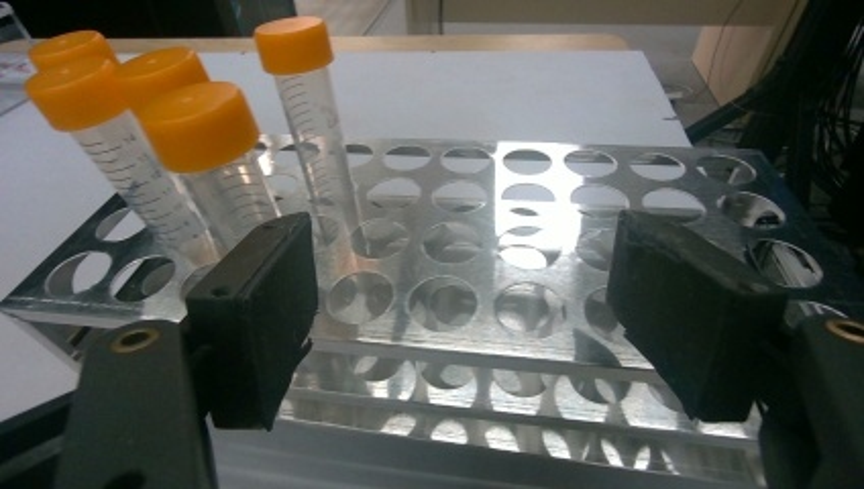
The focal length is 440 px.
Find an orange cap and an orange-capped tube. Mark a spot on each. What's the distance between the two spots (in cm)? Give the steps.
Orange cap: at (292, 39), depth: about 12.1 cm
Orange-capped tube: at (80, 45), depth: about 13.0 cm
Difference across the image: about 6.6 cm
Depth difference = 13.0 - 12.1 = 0.9 cm
Total distance = sqrt(difference across the image^2 + depth difference^2) = sqrt(6.6^2 + 0.9^2) = 6.7 cm
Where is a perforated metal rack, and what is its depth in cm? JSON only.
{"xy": [475, 353], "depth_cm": 10.8}
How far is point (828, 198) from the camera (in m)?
1.16
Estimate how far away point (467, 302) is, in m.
0.12
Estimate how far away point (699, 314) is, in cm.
7.4
